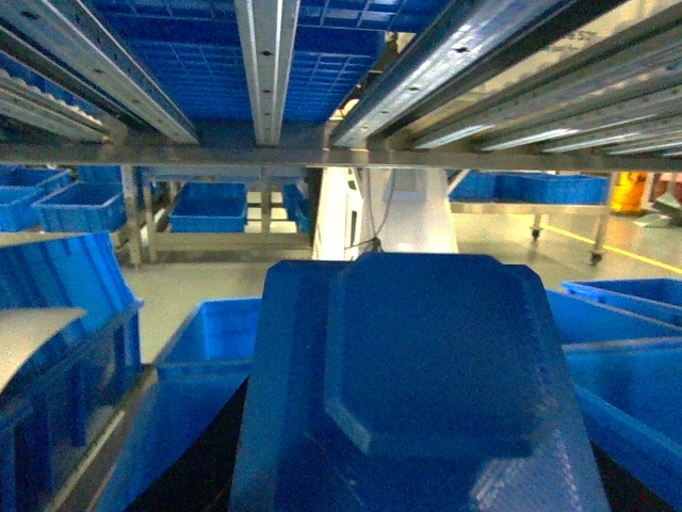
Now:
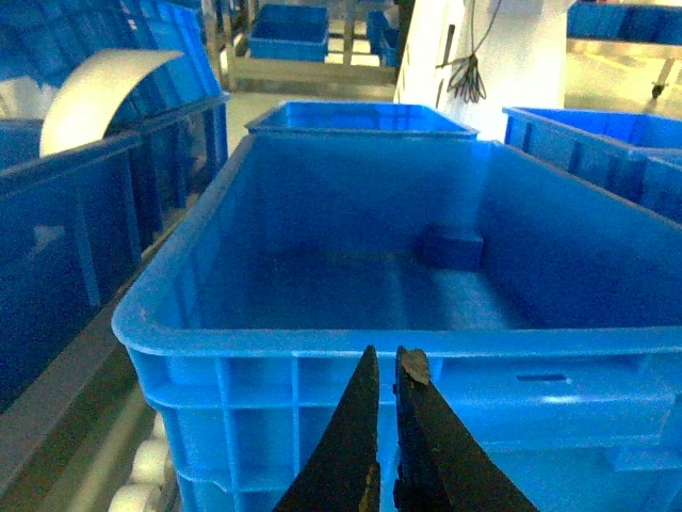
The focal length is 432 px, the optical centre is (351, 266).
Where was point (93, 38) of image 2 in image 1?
out of view
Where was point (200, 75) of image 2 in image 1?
[111, 292]
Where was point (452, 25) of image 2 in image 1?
[354, 211]
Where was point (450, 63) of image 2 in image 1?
[356, 245]
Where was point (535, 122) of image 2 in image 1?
hidden
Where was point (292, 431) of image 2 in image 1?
out of view
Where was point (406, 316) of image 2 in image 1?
out of view
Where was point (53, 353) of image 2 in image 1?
out of view
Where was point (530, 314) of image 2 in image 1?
out of view
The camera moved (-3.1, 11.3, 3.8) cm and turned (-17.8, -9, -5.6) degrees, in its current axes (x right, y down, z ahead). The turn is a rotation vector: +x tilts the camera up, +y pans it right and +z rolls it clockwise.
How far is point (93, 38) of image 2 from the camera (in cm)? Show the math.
In image 1: out of view, so can't triangulate
Estimated depth: about 52.3 cm
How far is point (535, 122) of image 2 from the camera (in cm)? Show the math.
In image 1: hidden, so can't triangulate
Estimated depth: about 79.5 cm
